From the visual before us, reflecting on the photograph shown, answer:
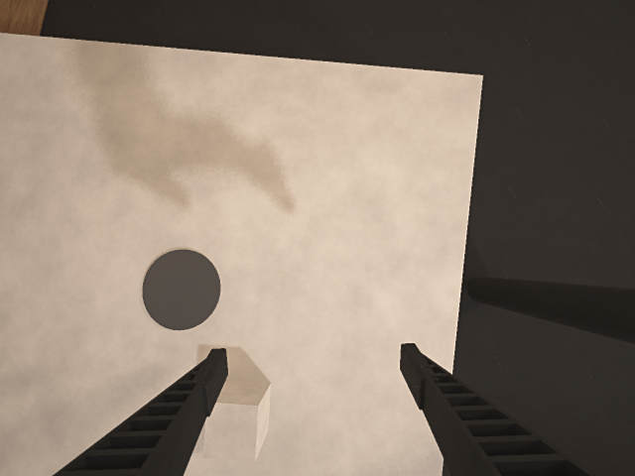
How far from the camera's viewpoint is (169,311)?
0.33 metres

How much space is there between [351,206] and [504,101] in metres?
1.01

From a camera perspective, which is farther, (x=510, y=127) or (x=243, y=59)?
(x=510, y=127)

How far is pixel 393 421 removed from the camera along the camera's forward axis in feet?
0.98

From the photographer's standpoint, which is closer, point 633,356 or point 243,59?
point 243,59

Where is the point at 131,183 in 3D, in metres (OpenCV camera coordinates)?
(-0.239, -0.069, 0.349)

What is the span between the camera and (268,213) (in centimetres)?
33.2

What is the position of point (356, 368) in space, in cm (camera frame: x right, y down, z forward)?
(4.4, 14.8, 30.8)

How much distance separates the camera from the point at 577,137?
3.103ft

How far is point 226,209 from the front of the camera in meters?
0.34

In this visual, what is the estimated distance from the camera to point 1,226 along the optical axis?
35.6cm

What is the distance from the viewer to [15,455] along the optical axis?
0.33 metres

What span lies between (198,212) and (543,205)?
109.9 centimetres

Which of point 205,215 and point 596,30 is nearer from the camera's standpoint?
point 205,215

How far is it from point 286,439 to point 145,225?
1.002ft

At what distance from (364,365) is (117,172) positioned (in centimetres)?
39.0

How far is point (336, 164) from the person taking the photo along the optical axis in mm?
332
